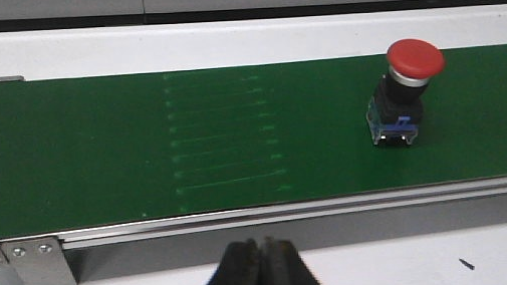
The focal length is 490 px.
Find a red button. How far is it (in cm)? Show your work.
Location: (415, 58)
Endpoints: (388, 59), (444, 59)
Size in the image = 444 - 388 = 56 px
Real size ≈ 3.6 cm
Distance = focal length × real size / size in the image = 490 × 3.6 / 56 = 31.5 cm
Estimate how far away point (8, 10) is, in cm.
53.5
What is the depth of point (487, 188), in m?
0.37
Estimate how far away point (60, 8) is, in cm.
54.4
